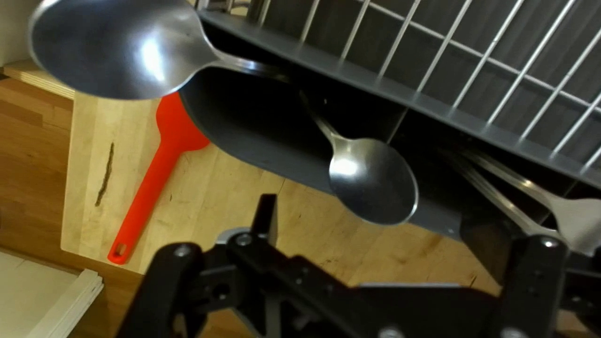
The smaller spoon at <373, 180> appears at a camera distance of 16.0 cm.
Between the smaller spoon at <373, 180> and the large spoon at <118, 47>, the distance is 11.4 cm.
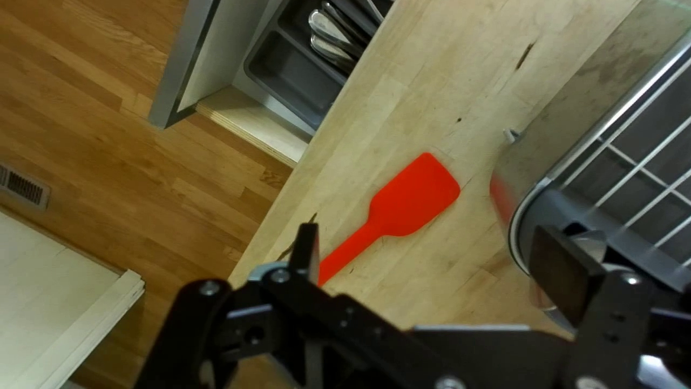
The spoon at <593, 243> appears at a camera distance of 16.9 cm.
Between the red spatula at <414, 200> and the spot at pixel <550, 181>, the distance is 15.0 cm.
